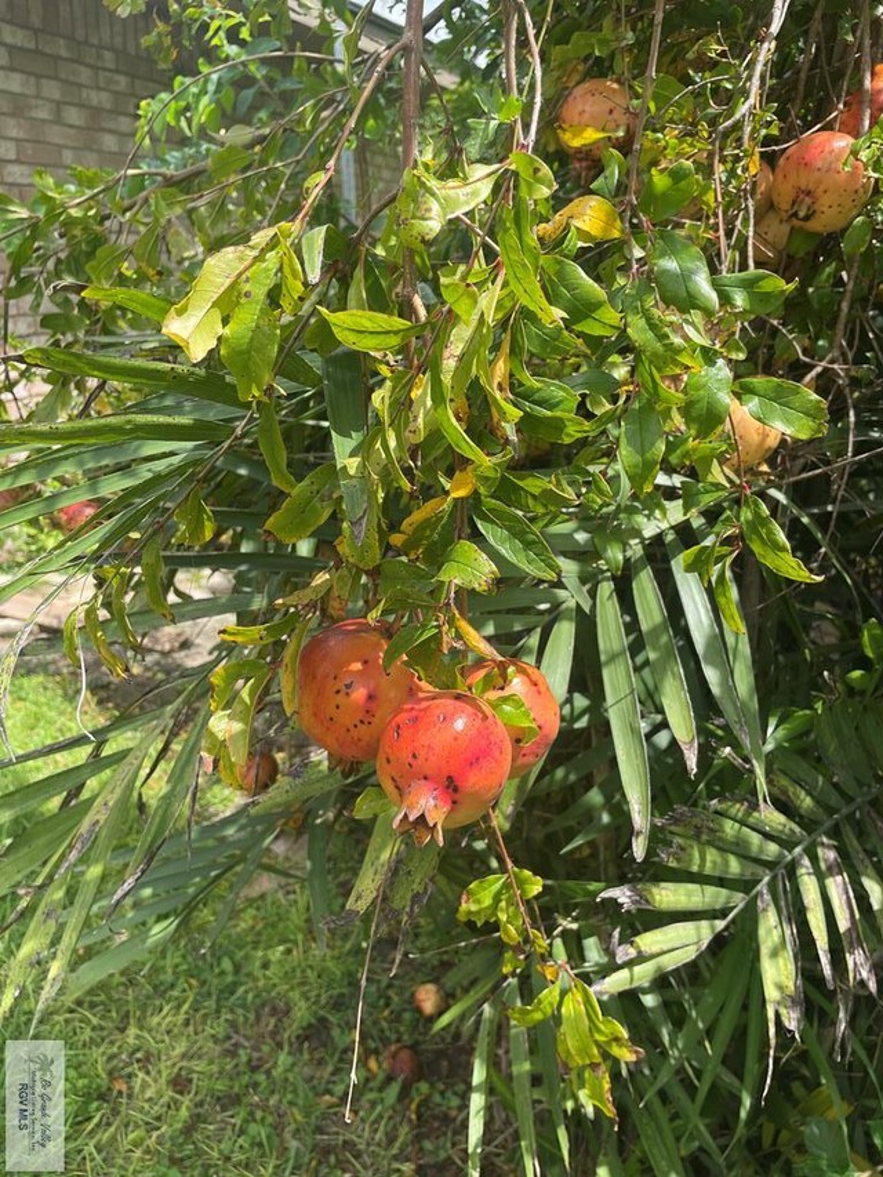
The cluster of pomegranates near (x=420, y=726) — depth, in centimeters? 73.9 cm
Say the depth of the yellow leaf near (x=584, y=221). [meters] 0.810 m
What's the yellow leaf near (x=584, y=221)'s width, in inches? 1.1 in
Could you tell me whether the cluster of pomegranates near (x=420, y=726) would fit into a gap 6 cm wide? no
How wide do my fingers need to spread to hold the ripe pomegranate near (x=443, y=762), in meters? 0.075 m
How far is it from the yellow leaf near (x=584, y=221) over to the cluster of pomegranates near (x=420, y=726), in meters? 0.332 m
